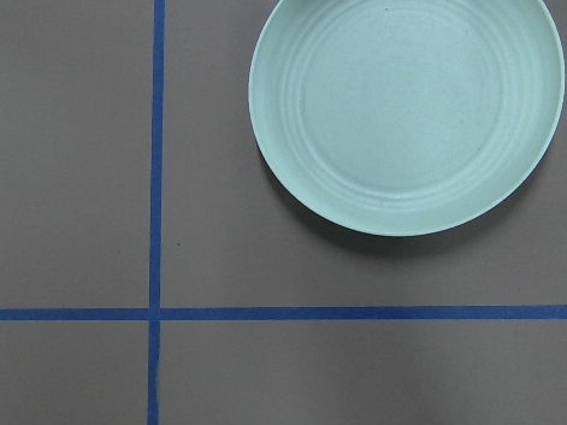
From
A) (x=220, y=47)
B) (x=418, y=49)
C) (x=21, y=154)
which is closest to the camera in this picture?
(x=418, y=49)

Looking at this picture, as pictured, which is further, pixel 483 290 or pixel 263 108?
pixel 263 108

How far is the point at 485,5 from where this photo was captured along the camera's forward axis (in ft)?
1.394

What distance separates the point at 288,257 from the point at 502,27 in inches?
9.52

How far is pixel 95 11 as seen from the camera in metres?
0.512

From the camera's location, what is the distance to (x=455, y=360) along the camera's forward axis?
0.413 meters

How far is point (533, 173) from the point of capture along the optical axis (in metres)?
0.413

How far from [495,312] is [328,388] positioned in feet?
0.461

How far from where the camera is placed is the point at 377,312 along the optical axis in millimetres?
429

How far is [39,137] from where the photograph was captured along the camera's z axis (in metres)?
0.511

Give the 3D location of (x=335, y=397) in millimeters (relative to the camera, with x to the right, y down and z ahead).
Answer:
(40, 145, 429)

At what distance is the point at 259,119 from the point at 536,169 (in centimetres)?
21.4

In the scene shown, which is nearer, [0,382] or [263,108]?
[263,108]

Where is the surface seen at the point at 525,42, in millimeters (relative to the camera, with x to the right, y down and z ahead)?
(180, -126, 411)

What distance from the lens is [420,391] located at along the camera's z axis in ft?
1.364

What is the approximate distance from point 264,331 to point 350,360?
0.073m

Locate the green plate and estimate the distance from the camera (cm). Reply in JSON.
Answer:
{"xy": [408, 84], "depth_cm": 43.7}

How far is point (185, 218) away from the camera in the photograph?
472 mm
